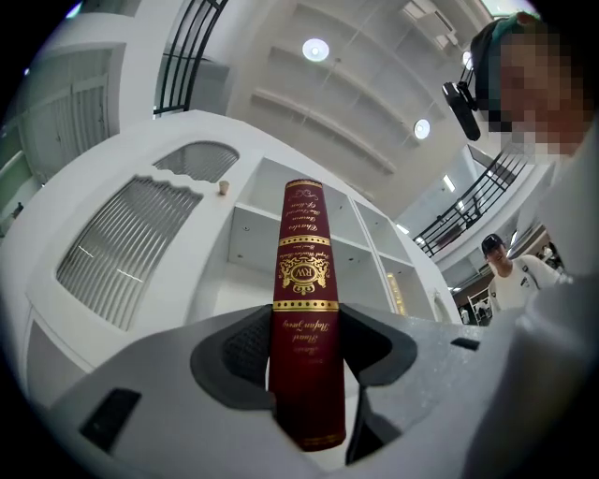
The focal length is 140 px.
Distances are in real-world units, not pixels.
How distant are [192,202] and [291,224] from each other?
0.744 ft

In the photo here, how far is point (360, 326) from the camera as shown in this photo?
62mm

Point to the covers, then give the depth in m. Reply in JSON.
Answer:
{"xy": [305, 351], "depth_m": 0.067}

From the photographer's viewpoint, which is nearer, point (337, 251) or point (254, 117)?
point (337, 251)

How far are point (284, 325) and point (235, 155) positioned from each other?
48.8cm

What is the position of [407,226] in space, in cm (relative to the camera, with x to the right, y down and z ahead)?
(424.8, -45.3, 484.6)

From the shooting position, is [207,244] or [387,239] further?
[387,239]

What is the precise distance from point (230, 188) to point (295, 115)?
14.337 feet

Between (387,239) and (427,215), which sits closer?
(387,239)

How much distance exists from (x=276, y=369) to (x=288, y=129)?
464.9 centimetres

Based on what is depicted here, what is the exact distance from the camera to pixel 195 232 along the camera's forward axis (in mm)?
180

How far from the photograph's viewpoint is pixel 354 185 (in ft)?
16.35

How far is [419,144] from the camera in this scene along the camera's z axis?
3.50m

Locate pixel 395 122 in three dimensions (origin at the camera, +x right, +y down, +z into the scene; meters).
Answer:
(2.991, -3.688, 3.210)

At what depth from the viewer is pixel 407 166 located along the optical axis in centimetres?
413.9

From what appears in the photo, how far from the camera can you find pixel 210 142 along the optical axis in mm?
368

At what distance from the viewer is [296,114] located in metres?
3.15

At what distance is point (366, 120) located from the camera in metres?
3.36
